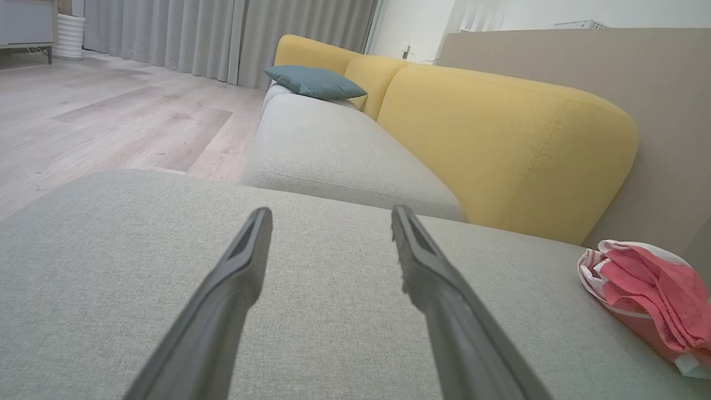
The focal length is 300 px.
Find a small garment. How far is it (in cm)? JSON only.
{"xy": [653, 300], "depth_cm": 32.2}
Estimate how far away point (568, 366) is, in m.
0.29
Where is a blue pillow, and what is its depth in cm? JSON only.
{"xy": [312, 81], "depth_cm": 171.8}
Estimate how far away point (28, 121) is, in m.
1.32
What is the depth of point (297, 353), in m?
0.24
